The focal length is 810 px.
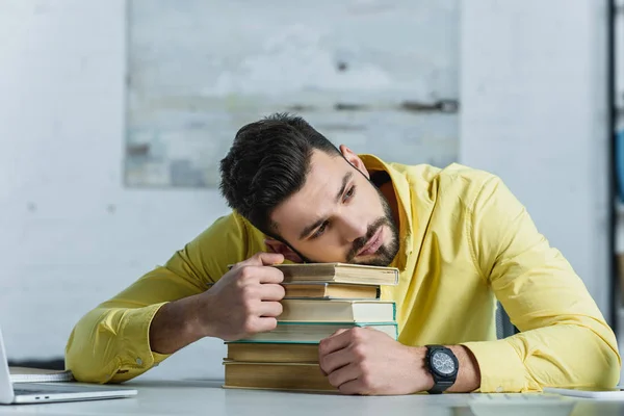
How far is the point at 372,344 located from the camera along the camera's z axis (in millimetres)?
1215

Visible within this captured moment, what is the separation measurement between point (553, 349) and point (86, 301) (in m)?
2.13

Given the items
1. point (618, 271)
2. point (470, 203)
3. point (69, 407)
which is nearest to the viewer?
point (69, 407)

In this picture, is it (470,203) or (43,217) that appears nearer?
(470,203)

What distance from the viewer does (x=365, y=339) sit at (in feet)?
3.99

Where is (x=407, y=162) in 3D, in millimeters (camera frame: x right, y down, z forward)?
(351, -167, 2994)

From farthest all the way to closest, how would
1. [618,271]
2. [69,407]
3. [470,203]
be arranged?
[618,271], [470,203], [69,407]

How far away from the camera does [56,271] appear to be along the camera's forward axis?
309 cm

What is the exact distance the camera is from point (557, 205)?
2.96m

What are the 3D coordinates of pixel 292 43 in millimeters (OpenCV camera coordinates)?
(-72, -620, 3051)

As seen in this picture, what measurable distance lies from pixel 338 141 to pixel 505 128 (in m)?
0.61

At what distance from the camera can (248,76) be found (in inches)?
120

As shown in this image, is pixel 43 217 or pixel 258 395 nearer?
pixel 258 395

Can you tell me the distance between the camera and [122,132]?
310 centimetres

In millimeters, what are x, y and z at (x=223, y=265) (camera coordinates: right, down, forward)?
(-194, 126, 1774)

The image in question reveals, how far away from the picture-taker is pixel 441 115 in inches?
118

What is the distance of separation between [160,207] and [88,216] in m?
0.28

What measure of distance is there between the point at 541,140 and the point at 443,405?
2079 millimetres

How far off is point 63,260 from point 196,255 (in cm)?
149

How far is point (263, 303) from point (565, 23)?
2130mm

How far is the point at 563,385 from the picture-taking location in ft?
4.38

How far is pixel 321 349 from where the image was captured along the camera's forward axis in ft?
4.07

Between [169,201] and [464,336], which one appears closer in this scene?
[464,336]
